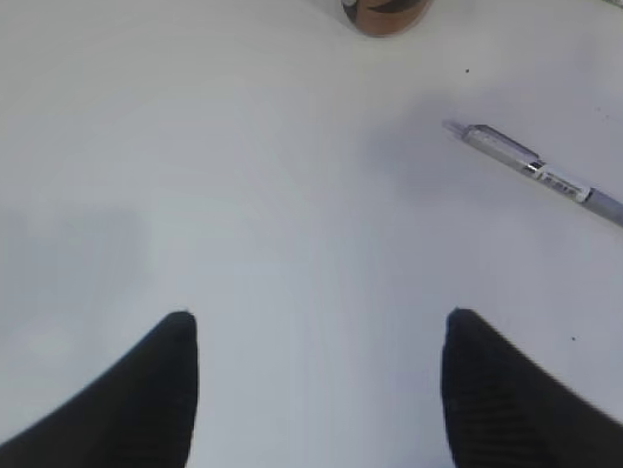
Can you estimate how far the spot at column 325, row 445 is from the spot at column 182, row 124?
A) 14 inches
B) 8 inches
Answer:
B
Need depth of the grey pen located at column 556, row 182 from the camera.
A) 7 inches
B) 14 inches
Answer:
B
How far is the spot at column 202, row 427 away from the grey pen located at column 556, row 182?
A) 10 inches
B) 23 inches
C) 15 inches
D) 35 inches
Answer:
A
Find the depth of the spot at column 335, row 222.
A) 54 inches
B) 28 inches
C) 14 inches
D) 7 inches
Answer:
C
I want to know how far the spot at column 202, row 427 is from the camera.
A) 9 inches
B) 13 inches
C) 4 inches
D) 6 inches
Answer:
B
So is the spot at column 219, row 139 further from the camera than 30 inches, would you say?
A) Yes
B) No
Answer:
B
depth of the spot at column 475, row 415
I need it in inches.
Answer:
4 inches.
